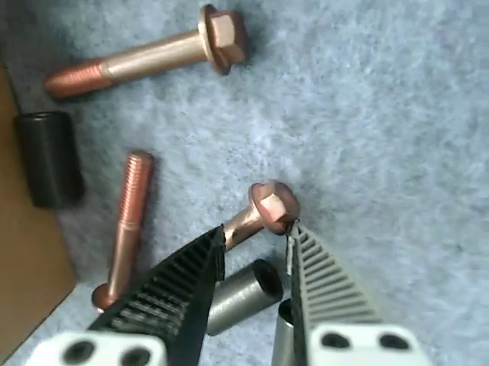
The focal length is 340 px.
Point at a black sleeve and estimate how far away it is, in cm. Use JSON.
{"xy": [50, 158], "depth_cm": 12.7}
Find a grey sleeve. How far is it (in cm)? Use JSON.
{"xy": [245, 296], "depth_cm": 13.4}
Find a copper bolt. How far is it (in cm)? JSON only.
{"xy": [259, 214], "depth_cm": 12.1}
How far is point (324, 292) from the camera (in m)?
0.09
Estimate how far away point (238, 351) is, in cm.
16.0
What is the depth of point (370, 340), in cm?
7.3
